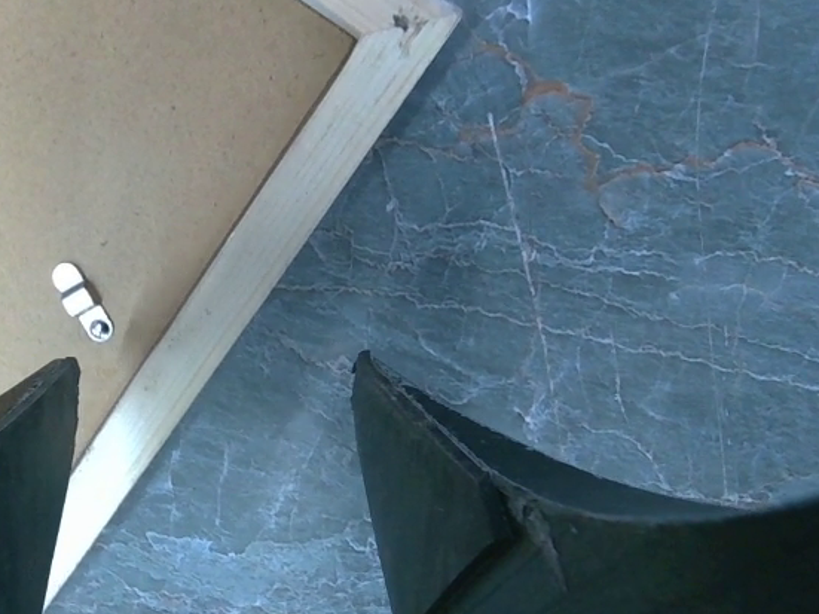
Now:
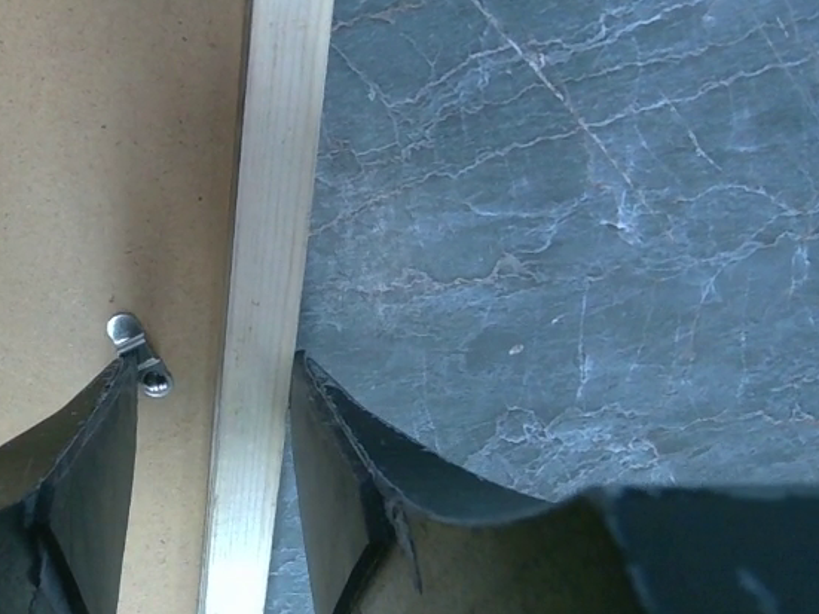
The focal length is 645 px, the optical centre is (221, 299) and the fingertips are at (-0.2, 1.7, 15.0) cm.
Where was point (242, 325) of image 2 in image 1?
[187, 323]
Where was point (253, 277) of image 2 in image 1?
[216, 290]
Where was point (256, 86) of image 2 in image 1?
[299, 148]
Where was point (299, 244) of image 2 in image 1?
[266, 286]
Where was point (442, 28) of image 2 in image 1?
[469, 187]
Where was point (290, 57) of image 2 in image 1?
[336, 140]
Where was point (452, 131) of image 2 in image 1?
[436, 270]
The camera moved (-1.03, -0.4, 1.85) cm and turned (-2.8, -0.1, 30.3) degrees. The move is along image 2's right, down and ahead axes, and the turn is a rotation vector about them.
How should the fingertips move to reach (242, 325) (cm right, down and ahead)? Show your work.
Same point in image 1: (187, 323)
Lens distortion: small
Corrected for the turn = (187, 323) rotated by (2.8, 0.1, -30.3) degrees = (197, 306)
Disparity in x = 197 − 242 = -45 px
Pixels from centre = 197 − 221 = -24 px
Depth = (focal length × move right − pixels from centre × move ahead) / disparity = (645 × (-1.03) − (-24) × 1.85) / (-45) = (-664.35 − (-44.4)) / (-45) = -619.95 / (-45) = 13.8 cm
Right of the camera = (x − centre x) × depth / focal length = (242 − 221) × 13.8 / 645 = 0.4 cm
Down from the camera = (y − centre y) × depth / focal length = (325 − 299) × 13.8 / 645 = 0.6 cm
Offset = (right, down, depth) − fingertips = (0.4, 0.6, 13.8) − (-0.2, 1.7, 15.0) = (0.6, -1.1, -1.2) cm
Between the fingers? maybe
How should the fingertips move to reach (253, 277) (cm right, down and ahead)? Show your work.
Same point in image 1: (216, 290)
Lens distortion: small
Corrected for the turn = (216, 290) rotated by (2.8, 0.1, -30.3) degrees = (205, 263)
Disparity in x = 205 − 253 = -48 px
Pixels from centre = 205 − 221 = -16 px
Depth = (focal length × move right − pixels from centre × move ahead) / disparity = (645 × (-1.03) − (-16) × 1.85) / (-48) = (-664.35 − (-29.6)) / (-48) = -634.75 / (-48) = 13.2 cm
Right of the camera = (x − centre x) × depth / focal length = (253 − 221) × 13.2 / 645 = 0.7 cm
Down from the camera = (y − centre y) × depth / focal length = (277 − 299) × 13.2 / 645 = -0.5 cm
Offset = (right, down, depth) − fingertips = (0.7, -0.5, 13.2) − (-0.2, 1.7, 15.0) = (0.9, -2.2, -1.8) cm
Between the fingers? no
